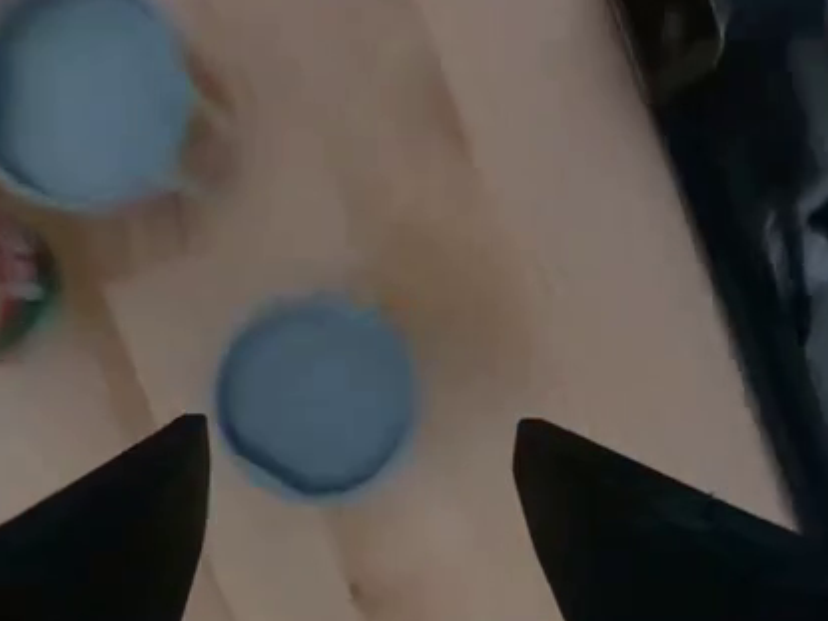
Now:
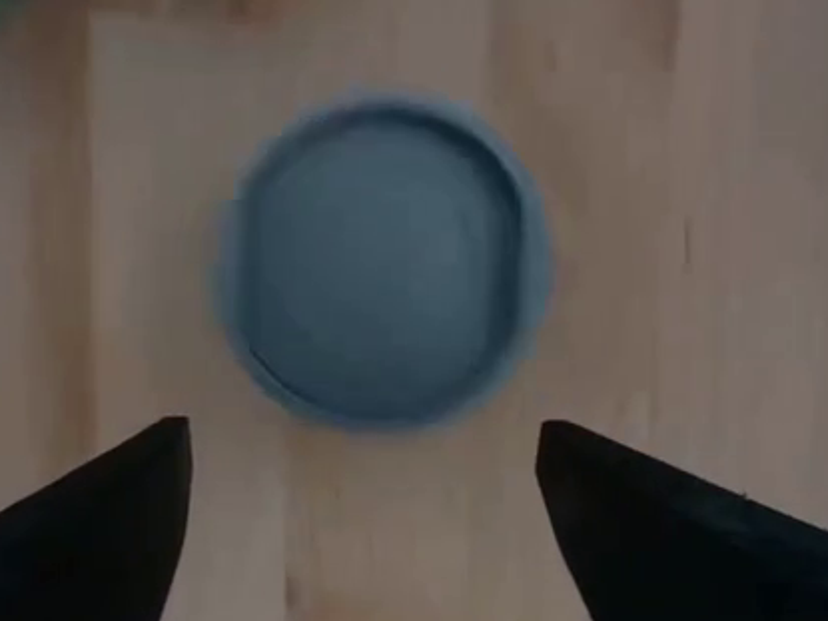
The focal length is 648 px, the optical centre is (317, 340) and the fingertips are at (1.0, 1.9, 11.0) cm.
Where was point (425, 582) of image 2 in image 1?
[442, 559]
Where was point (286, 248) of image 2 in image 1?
[252, 402]
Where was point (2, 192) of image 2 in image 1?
[95, 410]
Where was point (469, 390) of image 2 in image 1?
[393, 448]
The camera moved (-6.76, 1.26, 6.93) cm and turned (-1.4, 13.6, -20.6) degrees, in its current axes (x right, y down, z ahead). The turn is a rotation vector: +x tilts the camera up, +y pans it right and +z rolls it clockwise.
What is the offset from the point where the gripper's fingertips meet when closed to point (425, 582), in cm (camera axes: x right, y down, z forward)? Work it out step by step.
Match in image 1: (442, 559)
Lens distortion: small
Corrected for the turn = (442, 559) rotated by (1.4, -13.6, 20.6) degrees = (209, 543)
Shift in x = 209 - 425 = -216 px
Pixels from centre = 209 - 317 = -108 px
Depth = (focal length * move right - pixels from centre * move ahead) / shift = (648 * (-6.76) - (-108) * 6.93) / (-216) = (-4380.48 - (-748.44)) / (-216) = -3632.04 / (-216) = 16.8 cm
Right of the camera = (x - centre x) * depth / focal length = (425 - 317) * 16.8 / 648 = 2.8 cm
Down from the camera = (y - centre y) * depth / focal length = (582 - 340) * 16.8 / 648 = 6.3 cm
From the fingertips = (right, down, depth) - fingertips = (2.8, 6.3, 16.8) - (1.0, 1.9, 11.0) = (1.8, 4.4, 5.8) cm
If I closed now, would that point be between the fingertips? no
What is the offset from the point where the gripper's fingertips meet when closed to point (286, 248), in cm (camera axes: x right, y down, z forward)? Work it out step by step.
Match in image 1: (252, 402)
Lens distortion: small
Corrected for the turn = (252, 402) rotated by (1.4, -13.6, 20.6) degrees = (77, 333)
Shift in x = 77 - 286 = -209 px
Pixels from centre = 77 - 317 = -240 px
Depth = (focal length * move right - pixels from centre * move ahead) / shift = (648 * (-6.76) - (-240) * 6.93) / (-209) = (-4380.48 - (-1663.2)) / (-209) = -2717.28 / (-209) = 13.0 cm
Right of the camera = (x - centre x) * depth / focal length = (286 - 317) * 13.0 / 648 = -0.6 cm
Down from the camera = (y - centre y) * depth / focal length = (248 - 340) * 13.0 / 648 = -1.8 cm
From the fingertips = (right, down, depth) - fingertips = (-0.6, -1.8, 13.0) - (1.0, 1.9, 11.0) = (-1.6, -3.7, 2.0) cm
If I closed now, would that point be between the fingertips? no
